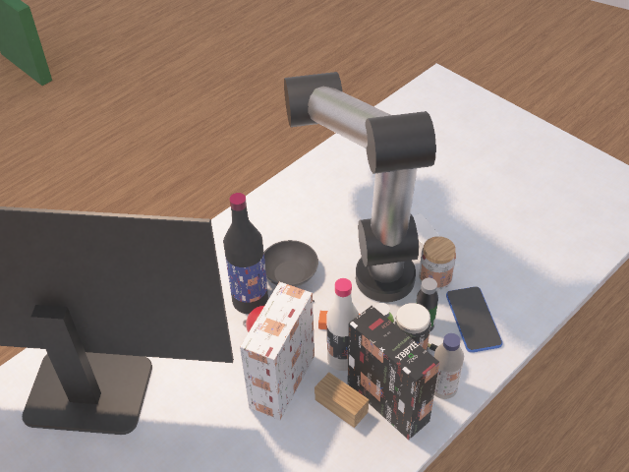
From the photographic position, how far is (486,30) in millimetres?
3436

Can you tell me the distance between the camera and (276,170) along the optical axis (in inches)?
114.35

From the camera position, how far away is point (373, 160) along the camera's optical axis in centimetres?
142.5

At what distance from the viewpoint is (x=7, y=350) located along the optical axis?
2.422m

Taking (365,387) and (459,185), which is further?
(459,185)

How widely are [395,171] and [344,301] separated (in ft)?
0.810

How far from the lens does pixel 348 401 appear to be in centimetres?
153.0

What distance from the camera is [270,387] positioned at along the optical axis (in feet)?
4.865

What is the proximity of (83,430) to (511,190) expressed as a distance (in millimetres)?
1080

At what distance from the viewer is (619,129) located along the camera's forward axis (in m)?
3.014

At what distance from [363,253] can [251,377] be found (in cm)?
36.4

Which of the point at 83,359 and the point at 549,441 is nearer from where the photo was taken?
the point at 83,359

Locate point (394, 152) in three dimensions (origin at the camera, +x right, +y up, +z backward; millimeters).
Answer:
(134, 139, -1402)

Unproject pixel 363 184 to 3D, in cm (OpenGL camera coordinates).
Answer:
(11.5, 12.2, -197.3)

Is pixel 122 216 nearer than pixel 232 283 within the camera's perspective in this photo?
Yes

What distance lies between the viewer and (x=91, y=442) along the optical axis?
153.6 centimetres

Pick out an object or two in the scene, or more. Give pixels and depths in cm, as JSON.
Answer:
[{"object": "monitor", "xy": [106, 308], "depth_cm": 138.7}, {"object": "box", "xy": [391, 372], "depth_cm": 143.1}]

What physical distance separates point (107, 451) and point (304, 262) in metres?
0.564
